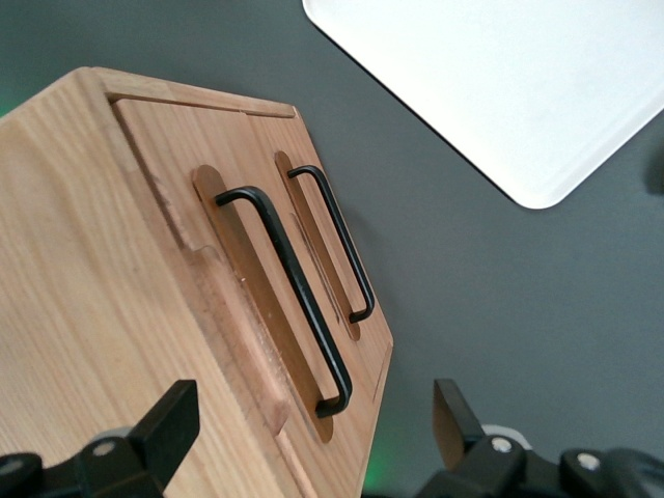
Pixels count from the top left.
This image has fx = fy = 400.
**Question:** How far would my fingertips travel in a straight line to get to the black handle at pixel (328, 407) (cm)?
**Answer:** 13.4

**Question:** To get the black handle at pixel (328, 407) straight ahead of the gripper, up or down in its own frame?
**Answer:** down

